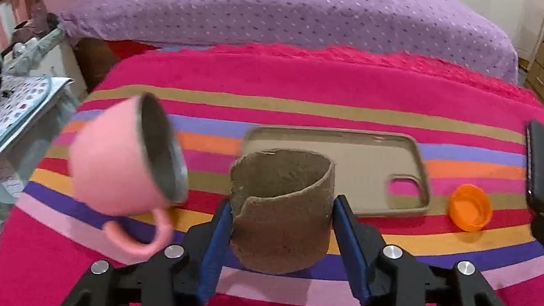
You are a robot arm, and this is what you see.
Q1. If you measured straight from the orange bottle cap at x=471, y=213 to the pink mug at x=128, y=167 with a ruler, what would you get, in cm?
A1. 24 cm

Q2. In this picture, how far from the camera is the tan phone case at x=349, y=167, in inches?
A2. 8 in

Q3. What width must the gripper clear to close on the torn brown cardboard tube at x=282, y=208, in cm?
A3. 4 cm

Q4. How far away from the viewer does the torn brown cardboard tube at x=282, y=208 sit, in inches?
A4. 4 in

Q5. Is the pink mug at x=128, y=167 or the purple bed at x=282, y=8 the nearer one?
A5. The pink mug

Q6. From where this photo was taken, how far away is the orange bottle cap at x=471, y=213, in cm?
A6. 16 cm

